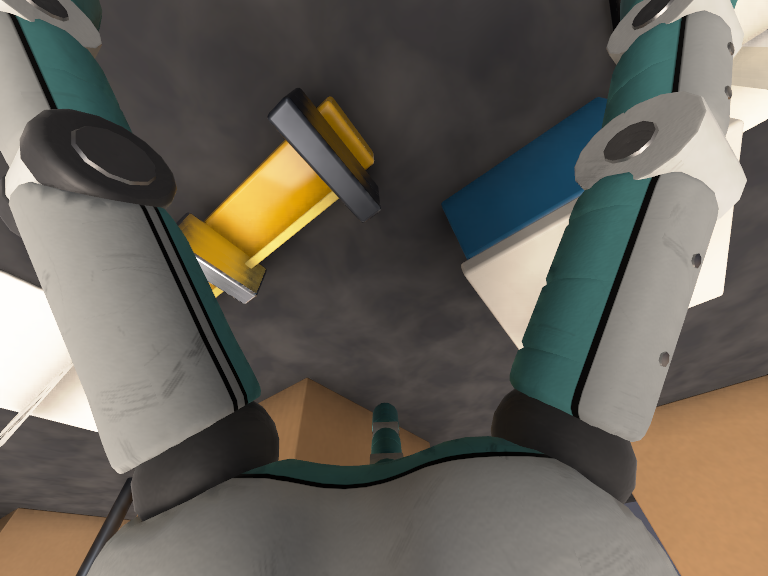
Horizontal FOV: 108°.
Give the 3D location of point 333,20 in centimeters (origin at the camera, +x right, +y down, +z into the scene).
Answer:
(-2.1, -11.2, 11.9)

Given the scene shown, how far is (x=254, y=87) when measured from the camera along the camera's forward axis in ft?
0.43

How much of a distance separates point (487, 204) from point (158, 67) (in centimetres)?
16.4

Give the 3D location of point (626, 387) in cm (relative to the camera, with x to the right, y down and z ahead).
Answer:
(3.2, 1.3, 3.7)

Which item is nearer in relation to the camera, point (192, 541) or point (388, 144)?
point (192, 541)

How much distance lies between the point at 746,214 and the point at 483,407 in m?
0.29

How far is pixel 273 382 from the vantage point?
0.30 meters

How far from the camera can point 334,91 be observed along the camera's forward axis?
135mm

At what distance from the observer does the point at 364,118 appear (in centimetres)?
14.3

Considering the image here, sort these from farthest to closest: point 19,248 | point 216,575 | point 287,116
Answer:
point 19,248
point 287,116
point 216,575

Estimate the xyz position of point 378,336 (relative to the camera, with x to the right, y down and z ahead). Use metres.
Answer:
(-0.005, 0.044, 0.258)

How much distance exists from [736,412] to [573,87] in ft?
1.55

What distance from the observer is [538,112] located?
5.75 inches

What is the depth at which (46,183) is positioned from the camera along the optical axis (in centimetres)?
4.0

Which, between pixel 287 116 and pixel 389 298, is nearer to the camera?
pixel 287 116

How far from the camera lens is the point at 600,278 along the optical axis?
4.1 cm

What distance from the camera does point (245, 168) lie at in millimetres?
155

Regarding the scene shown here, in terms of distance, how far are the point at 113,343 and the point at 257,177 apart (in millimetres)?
128

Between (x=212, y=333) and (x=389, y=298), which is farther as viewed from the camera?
(x=389, y=298)

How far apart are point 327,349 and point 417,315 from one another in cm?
9.2

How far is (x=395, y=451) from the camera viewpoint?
0.15 metres

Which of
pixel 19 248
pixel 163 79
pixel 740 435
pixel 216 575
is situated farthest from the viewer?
pixel 740 435

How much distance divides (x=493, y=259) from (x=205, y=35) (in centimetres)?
15.5
